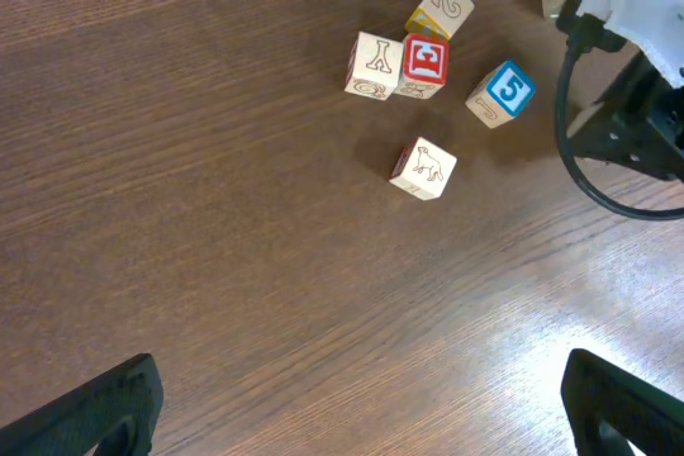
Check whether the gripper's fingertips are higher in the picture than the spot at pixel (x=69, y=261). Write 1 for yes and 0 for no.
0
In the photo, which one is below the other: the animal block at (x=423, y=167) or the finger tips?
the finger tips
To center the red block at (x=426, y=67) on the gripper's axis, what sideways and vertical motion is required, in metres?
0.041 to the right, then 0.049 up
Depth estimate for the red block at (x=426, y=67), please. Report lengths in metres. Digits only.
0.270
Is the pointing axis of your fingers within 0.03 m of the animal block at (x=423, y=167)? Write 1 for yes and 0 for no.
0
